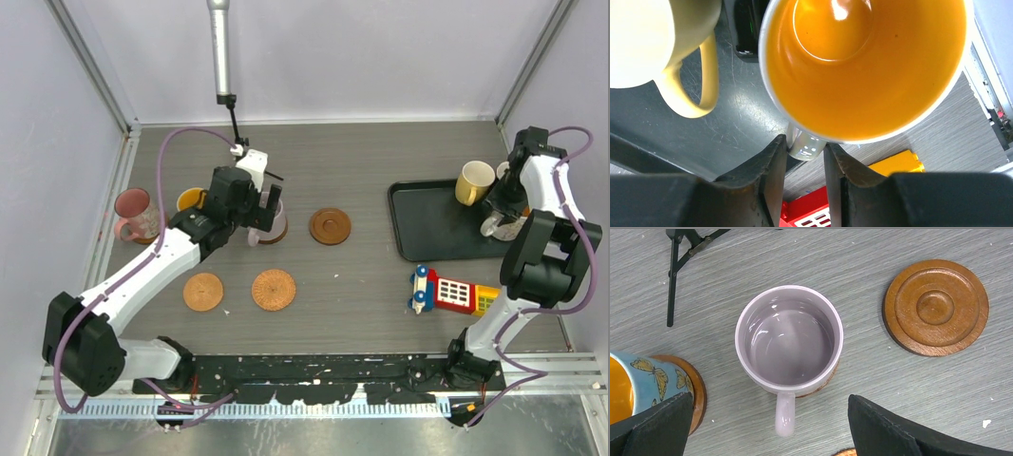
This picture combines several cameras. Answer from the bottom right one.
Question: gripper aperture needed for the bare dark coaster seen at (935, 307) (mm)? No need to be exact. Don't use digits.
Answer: one hundred ten millimetres

